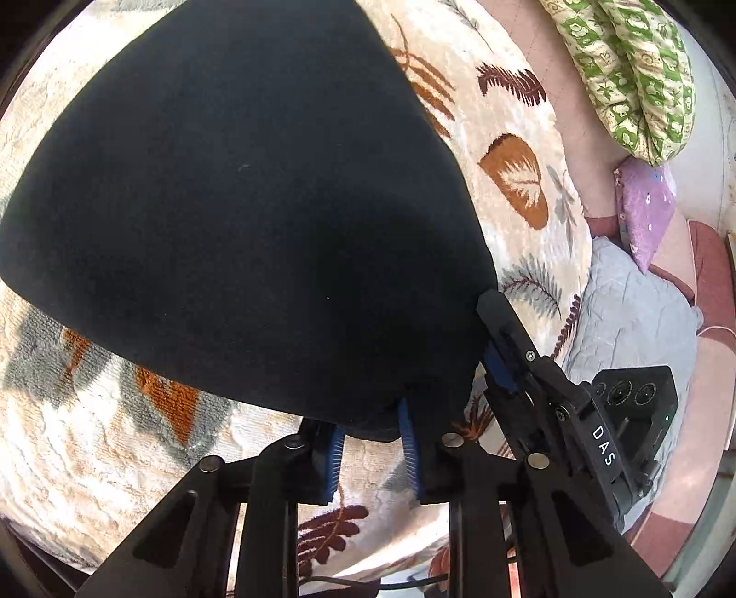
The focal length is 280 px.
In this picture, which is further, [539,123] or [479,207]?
[539,123]

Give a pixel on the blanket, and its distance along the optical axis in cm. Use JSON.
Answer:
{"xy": [520, 152], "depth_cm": 19.4}

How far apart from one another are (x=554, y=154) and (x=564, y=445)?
37.0cm

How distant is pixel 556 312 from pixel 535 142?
198 mm

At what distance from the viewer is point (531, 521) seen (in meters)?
0.044

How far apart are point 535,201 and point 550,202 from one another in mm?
63

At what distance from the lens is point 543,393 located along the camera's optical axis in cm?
11.0

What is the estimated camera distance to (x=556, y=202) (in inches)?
10.90

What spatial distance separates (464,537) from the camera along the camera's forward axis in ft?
0.132

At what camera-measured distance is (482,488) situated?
0.177 ft

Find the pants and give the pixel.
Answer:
(239, 207)

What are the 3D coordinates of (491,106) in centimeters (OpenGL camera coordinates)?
(9.2, 15.4, -16.1)

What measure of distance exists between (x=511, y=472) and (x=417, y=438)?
30mm

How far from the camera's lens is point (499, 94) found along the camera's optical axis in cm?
17.2

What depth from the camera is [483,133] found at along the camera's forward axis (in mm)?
152

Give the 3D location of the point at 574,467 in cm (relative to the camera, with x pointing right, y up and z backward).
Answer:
(9.0, -6.9, -8.8)

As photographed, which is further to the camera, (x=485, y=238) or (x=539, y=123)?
(x=539, y=123)

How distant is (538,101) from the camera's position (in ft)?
0.809

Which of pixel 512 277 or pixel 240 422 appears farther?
pixel 512 277
